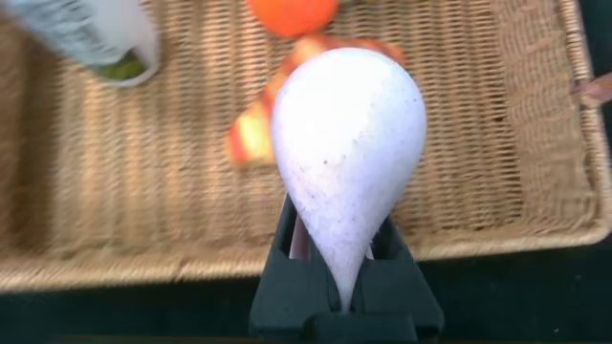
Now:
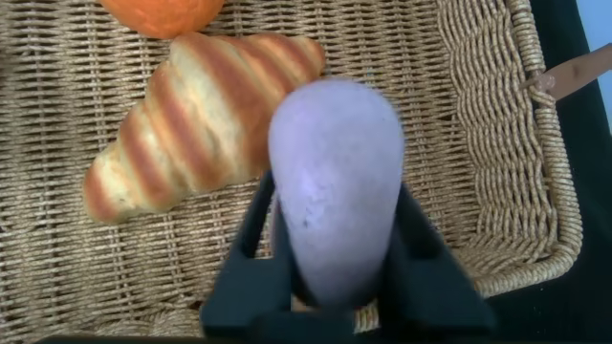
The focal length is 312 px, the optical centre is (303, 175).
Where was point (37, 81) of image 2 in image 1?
[191, 64]
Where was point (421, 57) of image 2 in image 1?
[480, 68]
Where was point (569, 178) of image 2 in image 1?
[607, 165]
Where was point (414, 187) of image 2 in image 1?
[468, 173]
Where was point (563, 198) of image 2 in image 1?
[601, 182]
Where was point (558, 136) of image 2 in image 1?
[600, 131]
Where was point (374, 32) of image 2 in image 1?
[442, 45]
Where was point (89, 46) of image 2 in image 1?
[229, 39]
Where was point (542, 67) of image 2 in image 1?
[589, 76]
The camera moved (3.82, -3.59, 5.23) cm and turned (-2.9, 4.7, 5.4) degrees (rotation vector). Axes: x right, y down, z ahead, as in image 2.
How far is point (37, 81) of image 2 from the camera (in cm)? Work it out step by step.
In image 1: (191, 64)
Lens distortion: small
Without the rotation = (191, 64) rotated by (2.9, -4.7, -5.4) degrees = (147, 55)
Parallax in x = 147 - 37 = 110 px
Pixels from centre = 147 - 303 = -156 px
Depth = (focal length * move right - pixels from centre * move ahead) / parallax = (312 * 3.82 - (-156) * 5.23) / 110 = (1191.84 - (-815.88)) / 110 = 2007.72 / 110 = 18.3 cm
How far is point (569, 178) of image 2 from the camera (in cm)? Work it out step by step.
In image 1: (607, 165)
Lens distortion: small
Without the rotation = (607, 165) rotated by (2.9, -4.7, -5.4) degrees = (559, 125)
Parallax in y = 125 - 178 = -53 px
Pixels from centre = 125 - 175 = -50 px
Depth = (focal length * move down - pixels from centre * move ahead) / parallax = (312 * (-3.59) - (-50) * 5.23) / (-53) = (-1120.08 - (-261.5)) / (-53) = -858.58 / (-53) = 16.2 cm
